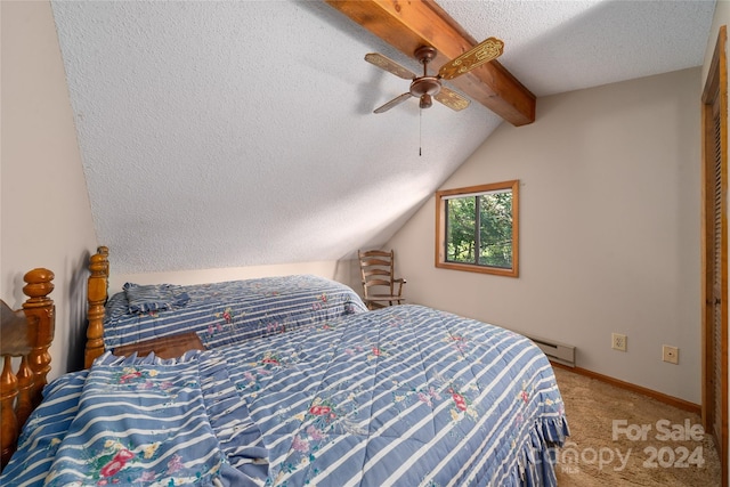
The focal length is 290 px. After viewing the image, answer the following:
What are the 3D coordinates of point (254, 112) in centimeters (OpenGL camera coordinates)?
(-69, 82, -178)

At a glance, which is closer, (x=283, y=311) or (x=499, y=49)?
(x=499, y=49)

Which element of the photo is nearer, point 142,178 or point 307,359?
point 307,359

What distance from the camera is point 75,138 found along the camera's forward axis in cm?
150

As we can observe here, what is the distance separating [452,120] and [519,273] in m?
1.61

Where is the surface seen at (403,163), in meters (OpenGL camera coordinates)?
(0.38, 0.79, -2.82)

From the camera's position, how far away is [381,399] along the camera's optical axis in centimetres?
90

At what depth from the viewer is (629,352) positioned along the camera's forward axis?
220 centimetres

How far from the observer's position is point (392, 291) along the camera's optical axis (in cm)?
397

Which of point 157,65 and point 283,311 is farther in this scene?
point 283,311

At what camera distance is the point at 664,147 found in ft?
6.64

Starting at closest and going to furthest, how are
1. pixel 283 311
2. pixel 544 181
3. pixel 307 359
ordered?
pixel 307 359 → pixel 283 311 → pixel 544 181

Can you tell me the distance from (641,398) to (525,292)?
106 cm

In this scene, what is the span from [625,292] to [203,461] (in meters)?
2.86

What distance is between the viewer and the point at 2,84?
2.58 ft

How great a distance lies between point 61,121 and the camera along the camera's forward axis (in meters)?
1.26

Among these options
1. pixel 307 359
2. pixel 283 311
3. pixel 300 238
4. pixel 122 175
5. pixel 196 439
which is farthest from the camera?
pixel 300 238

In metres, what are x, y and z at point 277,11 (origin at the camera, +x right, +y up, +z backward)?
(-0.42, 1.13, -1.39)

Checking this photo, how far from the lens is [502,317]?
2975mm

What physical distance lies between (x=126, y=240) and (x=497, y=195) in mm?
3545

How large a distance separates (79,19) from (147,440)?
1.60 meters

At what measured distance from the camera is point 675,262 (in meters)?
1.99

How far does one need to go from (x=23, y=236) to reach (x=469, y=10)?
84.8 inches
